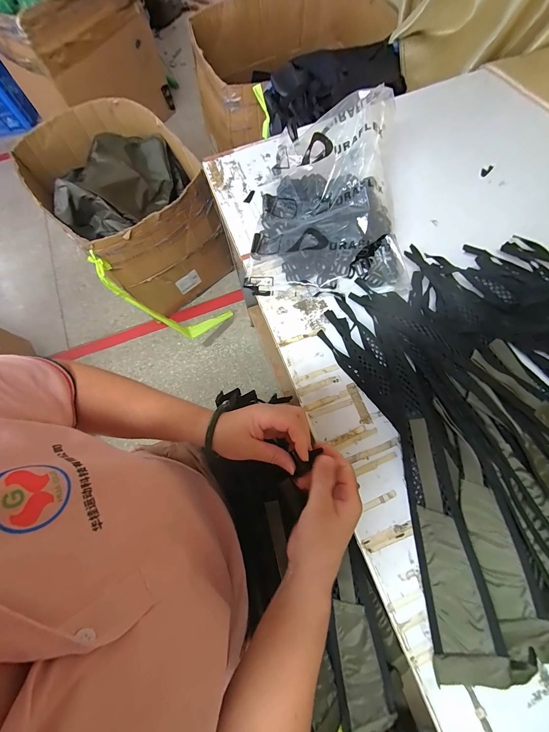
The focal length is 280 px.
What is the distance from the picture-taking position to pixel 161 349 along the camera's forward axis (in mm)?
1268

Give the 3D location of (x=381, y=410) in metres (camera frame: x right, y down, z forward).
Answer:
(0.165, 0.069, 0.436)

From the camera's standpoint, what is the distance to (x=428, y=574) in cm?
37.3

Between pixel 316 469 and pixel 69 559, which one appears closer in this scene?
pixel 69 559

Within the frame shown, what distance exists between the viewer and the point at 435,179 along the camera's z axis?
584 mm

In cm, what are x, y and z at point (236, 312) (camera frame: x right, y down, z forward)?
(-17.6, -25.2, 132.1)

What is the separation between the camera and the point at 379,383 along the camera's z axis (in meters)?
0.438

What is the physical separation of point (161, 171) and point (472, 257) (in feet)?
3.469

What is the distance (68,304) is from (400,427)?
1573mm

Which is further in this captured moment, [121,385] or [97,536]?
[121,385]

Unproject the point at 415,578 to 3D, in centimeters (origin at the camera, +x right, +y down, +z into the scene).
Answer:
(19.0, 28.5, 37.9)

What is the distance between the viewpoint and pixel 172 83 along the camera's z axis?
1616mm

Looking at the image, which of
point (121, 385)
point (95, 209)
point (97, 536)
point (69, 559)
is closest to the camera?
point (69, 559)

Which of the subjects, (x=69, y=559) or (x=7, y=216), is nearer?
(x=69, y=559)

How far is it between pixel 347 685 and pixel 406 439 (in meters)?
0.335

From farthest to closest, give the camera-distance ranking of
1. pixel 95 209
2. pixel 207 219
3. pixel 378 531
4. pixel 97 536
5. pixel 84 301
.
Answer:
pixel 84 301 → pixel 207 219 → pixel 95 209 → pixel 378 531 → pixel 97 536

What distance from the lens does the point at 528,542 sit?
34.5 cm

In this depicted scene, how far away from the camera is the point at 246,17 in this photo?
110.8 centimetres

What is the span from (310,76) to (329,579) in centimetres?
114.8

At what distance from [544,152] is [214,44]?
119.7 centimetres

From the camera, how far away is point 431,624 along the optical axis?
0.356 meters

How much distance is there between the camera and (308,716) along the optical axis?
0.247m

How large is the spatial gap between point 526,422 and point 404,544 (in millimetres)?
247
